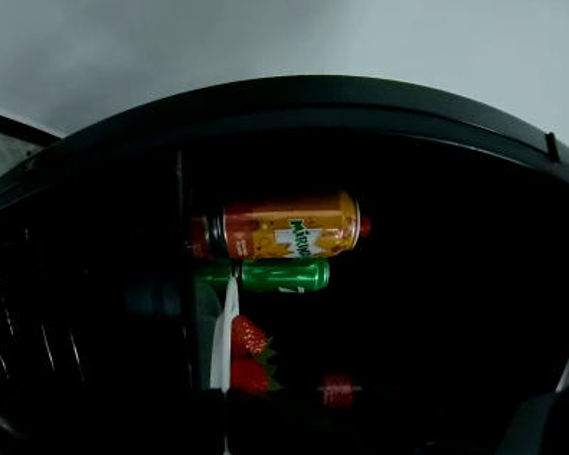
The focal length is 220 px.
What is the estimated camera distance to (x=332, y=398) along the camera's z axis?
0.779ft

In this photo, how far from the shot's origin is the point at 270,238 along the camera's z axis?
0.557 feet

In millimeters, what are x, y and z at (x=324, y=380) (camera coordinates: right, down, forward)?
(66, 200, 255)

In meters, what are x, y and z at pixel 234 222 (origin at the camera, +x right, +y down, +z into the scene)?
(-0.038, -0.005, 0.166)

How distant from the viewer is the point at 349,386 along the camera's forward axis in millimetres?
251

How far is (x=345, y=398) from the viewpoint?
0.789 ft

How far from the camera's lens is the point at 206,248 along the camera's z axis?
170 mm

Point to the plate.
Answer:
(219, 324)

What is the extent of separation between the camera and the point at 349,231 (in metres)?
0.175

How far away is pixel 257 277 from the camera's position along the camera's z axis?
0.831ft

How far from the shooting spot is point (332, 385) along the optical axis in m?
0.250
